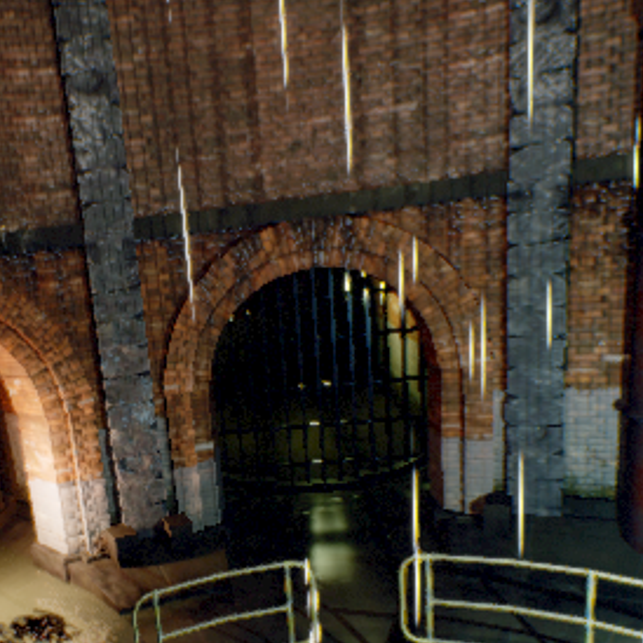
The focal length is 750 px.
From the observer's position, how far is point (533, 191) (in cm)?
1035

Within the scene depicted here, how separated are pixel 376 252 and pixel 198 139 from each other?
282cm

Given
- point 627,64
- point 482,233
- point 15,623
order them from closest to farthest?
point 15,623
point 627,64
point 482,233

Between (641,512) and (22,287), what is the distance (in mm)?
8190

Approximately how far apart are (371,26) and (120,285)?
14.8 ft

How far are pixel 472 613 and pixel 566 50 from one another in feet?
21.5

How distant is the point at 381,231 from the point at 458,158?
1.25 meters

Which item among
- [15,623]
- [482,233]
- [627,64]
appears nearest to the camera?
[15,623]

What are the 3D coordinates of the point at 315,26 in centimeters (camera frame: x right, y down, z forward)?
(-21, -365, 1061)

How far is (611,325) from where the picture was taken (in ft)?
34.2

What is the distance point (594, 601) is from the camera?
9.18 m

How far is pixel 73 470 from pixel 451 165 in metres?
6.42

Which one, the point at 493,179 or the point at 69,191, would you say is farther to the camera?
the point at 493,179

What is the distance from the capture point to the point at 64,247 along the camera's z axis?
31.8ft

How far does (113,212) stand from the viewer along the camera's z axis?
32.5ft

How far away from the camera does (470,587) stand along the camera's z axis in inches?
377

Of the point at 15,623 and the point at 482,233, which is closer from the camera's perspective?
the point at 15,623

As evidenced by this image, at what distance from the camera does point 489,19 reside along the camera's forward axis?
1046 centimetres

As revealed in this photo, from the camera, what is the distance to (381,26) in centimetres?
1062

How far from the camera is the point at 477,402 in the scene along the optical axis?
35.7 ft

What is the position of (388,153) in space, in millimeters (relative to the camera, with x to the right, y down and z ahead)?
(741, -2085, 10781)

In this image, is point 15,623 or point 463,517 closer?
point 15,623

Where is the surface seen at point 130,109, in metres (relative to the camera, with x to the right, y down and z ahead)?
(-2.56, -2.72, 10.13)
